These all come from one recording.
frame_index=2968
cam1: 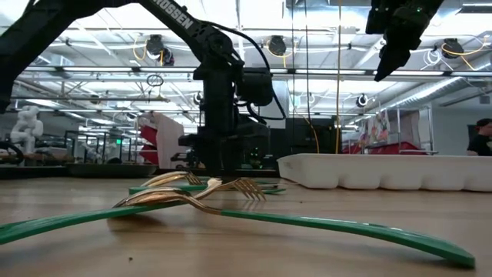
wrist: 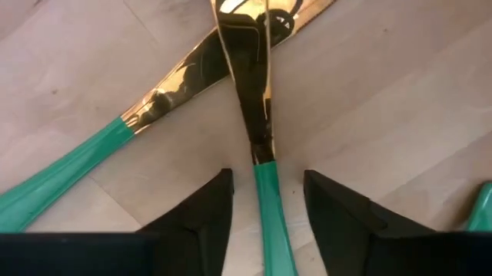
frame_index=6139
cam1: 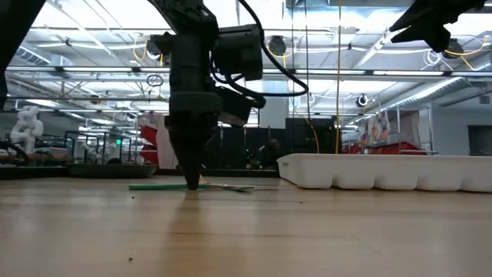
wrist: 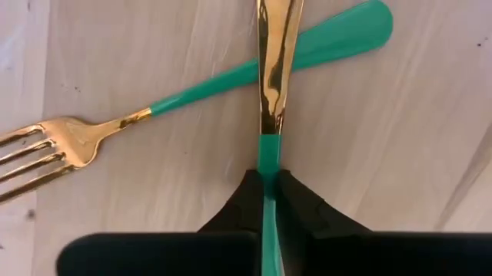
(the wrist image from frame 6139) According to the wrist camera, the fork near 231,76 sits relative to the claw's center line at 4.6 centimetres up.
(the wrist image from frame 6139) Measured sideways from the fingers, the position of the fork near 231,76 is 1.6 centimetres left.
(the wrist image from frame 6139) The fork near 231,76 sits 8.9 centimetres from the camera.
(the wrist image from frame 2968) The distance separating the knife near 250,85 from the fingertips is 4.3 centimetres.
